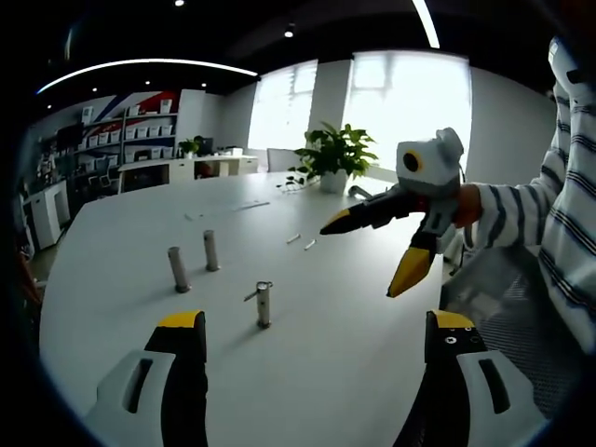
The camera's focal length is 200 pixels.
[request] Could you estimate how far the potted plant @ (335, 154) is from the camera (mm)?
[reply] 897 millimetres
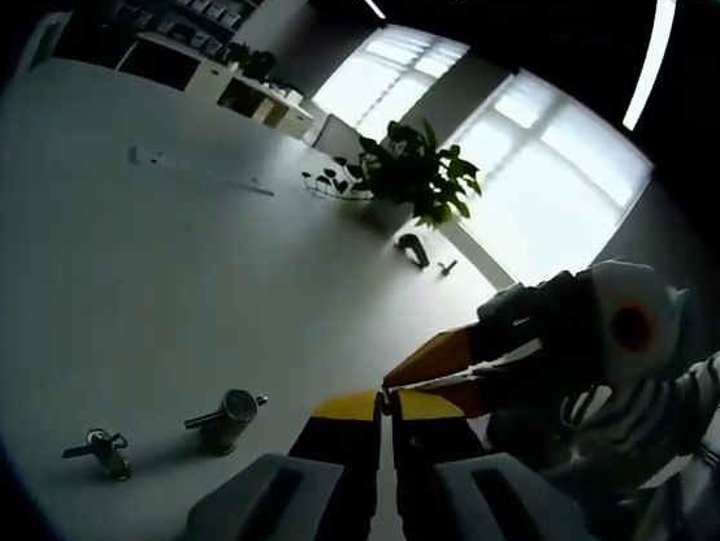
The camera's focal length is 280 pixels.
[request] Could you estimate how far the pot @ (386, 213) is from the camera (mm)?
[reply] 829 millimetres
